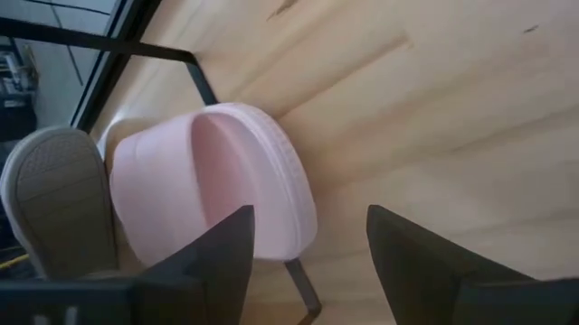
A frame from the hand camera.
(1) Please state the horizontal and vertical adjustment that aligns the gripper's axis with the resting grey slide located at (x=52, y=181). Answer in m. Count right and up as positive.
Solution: [-0.263, -0.071]
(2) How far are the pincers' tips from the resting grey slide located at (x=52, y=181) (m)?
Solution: 0.332
